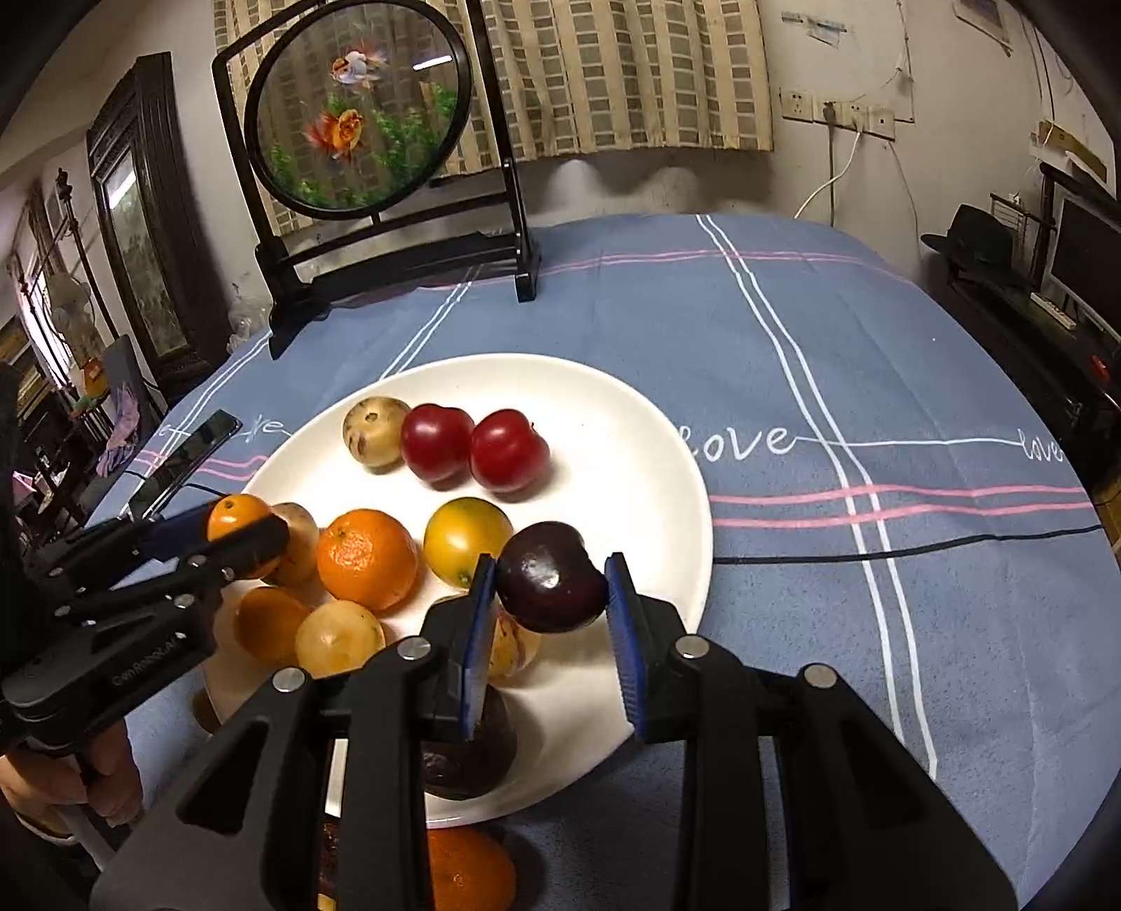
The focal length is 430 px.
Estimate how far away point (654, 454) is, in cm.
19.1
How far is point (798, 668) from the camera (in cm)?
12.8
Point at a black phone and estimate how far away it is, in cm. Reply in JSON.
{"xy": [223, 422], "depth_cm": 34.5}
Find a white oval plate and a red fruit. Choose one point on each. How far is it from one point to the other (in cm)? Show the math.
White oval plate: pixel (628, 485), depth ≈ 19.5 cm
Red fruit: pixel (508, 450), depth ≈ 19.3 cm
Offset across the image ≈ 5.7 cm
Depth offset = 19.5 - 19.3 = 0.2 cm
Distance = sqrt(offset across the image^2 + depth offset^2) = sqrt(5.7^2 + 0.2^2) = 5.7 cm
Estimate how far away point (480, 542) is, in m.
0.156
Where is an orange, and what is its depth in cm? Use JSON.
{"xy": [368, 558], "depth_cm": 15.7}
